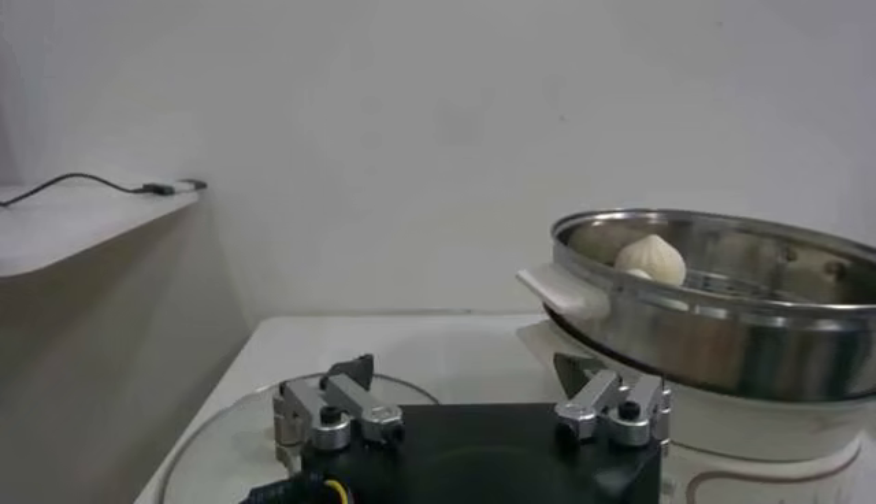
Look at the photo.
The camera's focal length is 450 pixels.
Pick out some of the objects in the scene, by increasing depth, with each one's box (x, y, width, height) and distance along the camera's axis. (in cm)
1. stainless steel steamer pot: [517, 210, 359, 193], 29.0 cm
2. white electric cooker base: [517, 320, 356, 184], 32.9 cm
3. black cable: [0, 173, 207, 35], 61.0 cm

